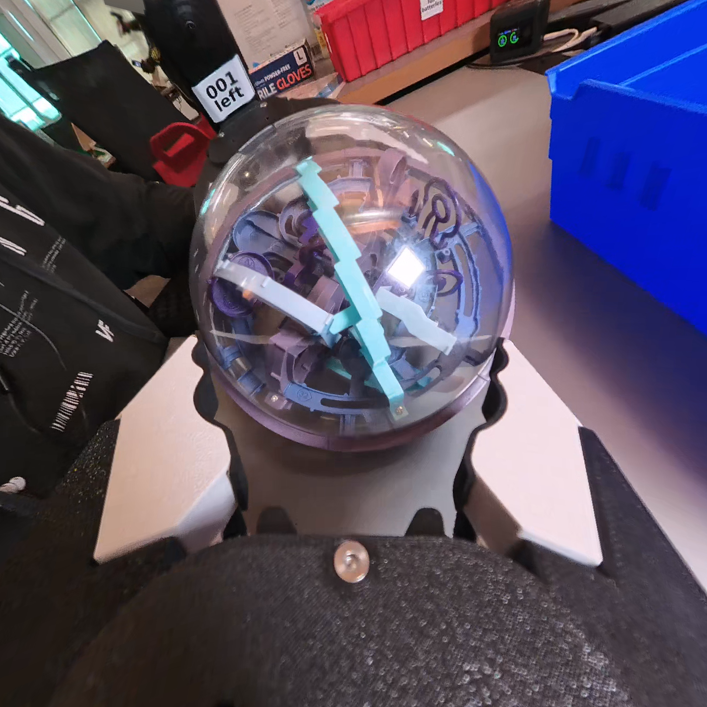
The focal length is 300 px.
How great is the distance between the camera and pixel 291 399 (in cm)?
12.0

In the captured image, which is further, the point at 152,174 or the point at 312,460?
the point at 152,174

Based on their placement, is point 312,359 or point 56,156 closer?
point 312,359

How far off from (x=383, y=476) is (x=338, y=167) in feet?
0.527

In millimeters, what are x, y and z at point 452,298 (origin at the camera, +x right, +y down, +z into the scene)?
(38, -21, 114)

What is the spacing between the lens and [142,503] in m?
0.062

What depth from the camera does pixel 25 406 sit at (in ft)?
0.702

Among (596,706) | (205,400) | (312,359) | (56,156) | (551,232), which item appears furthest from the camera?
(56,156)

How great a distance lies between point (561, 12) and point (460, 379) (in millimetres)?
710

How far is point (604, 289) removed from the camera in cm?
20.0

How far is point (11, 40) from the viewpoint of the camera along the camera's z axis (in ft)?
14.926

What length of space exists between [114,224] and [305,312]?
0.393 m

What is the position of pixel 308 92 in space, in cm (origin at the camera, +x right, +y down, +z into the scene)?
(-10.2, -59.6, 67.9)

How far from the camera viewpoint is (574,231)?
0.751 feet

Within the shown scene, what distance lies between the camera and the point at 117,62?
101.5cm

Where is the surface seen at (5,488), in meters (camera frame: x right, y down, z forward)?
(-0.228, 0.088, 0.195)

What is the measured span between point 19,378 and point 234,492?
0.260 m

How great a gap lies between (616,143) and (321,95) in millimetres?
651

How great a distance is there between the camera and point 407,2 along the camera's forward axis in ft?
1.724

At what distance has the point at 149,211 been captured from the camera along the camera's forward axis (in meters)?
0.371

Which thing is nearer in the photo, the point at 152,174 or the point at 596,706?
the point at 596,706

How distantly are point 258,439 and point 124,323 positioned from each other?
0.200 m

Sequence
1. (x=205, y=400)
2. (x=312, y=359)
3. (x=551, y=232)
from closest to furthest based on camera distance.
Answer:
(x=205, y=400)
(x=312, y=359)
(x=551, y=232)
